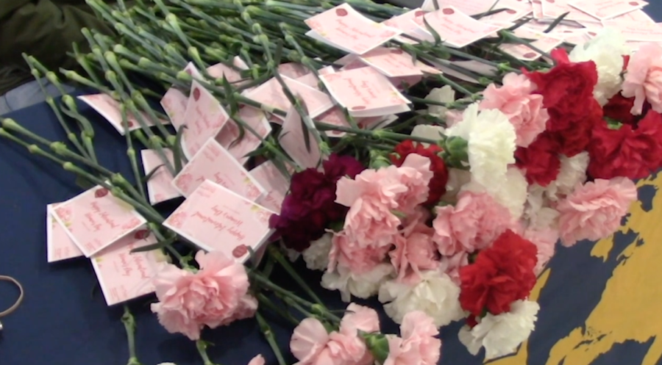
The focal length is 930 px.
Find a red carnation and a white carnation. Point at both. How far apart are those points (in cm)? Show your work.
Red carnation: at (569, 101), depth ~ 72.1 cm
White carnation: at (424, 298), depth ~ 67.8 cm
Offset in the image plane ~ 18.8 cm
Depth offset = 72.1 - 67.8 = 4.3 cm
Total distance = sqrt(offset in the image plane**2 + depth offset**2) = sqrt(18.8**2 + 4.3**2) = 19.3 cm
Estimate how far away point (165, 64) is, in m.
0.86
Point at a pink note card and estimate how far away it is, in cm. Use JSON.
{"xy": [221, 221], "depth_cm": 73.4}
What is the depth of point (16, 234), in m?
0.77
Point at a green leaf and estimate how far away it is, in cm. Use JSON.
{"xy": [178, 150], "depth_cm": 79.5}
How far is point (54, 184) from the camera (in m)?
0.80
